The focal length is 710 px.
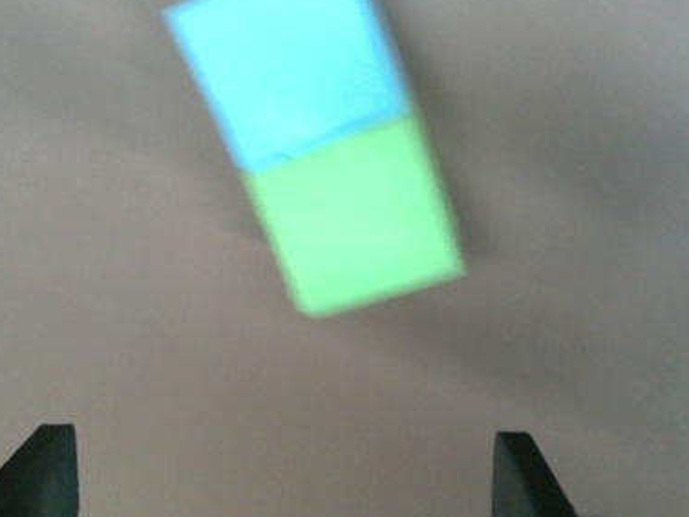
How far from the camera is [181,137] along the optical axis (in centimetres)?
30.4

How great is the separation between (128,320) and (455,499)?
7.27 inches

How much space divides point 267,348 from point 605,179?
0.558ft

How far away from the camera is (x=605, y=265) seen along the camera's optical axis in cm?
31.2

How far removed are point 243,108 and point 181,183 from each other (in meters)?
0.087

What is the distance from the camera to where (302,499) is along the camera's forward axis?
37.3 cm

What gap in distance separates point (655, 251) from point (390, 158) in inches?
5.51

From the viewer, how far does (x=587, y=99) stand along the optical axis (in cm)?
28.5

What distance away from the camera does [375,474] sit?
0.363 metres

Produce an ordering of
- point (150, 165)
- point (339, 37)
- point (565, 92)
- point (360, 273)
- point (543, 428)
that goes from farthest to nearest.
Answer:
point (543, 428) → point (150, 165) → point (565, 92) → point (360, 273) → point (339, 37)

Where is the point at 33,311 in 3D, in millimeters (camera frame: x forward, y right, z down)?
(343, -151, 25)

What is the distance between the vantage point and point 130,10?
284 millimetres

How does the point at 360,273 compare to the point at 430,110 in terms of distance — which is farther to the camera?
the point at 430,110

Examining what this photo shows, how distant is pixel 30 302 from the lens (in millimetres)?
341

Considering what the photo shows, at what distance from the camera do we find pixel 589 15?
0.272 m

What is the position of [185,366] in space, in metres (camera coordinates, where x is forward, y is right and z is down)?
(0.348, -0.077, 0.052)

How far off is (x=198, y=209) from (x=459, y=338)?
0.133 m

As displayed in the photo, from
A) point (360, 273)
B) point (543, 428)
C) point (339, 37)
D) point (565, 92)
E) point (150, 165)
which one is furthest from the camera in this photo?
point (543, 428)

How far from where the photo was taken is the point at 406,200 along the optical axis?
0.245 m

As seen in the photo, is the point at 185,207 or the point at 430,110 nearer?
the point at 430,110

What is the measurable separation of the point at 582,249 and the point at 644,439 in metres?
0.103

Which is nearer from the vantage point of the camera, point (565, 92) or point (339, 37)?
point (339, 37)

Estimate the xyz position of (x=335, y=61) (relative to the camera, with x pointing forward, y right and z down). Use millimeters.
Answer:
(227, -3, -65)
